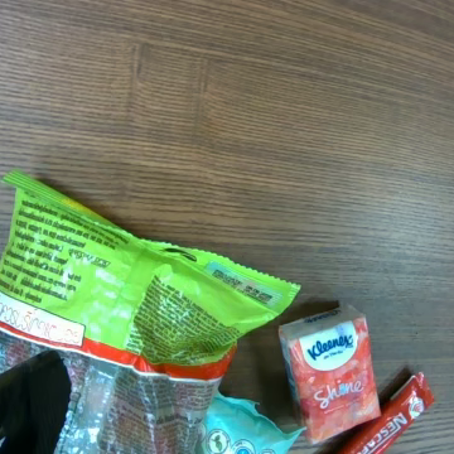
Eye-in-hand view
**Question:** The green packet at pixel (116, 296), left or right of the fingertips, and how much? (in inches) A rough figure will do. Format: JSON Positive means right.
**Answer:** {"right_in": -3}

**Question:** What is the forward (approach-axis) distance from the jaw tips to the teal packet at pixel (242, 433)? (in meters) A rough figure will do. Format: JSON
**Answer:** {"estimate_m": 0.09}

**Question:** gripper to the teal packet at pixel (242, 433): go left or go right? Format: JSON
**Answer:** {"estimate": "left"}

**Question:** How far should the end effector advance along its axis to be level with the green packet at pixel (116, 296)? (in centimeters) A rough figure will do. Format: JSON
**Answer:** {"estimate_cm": 8}

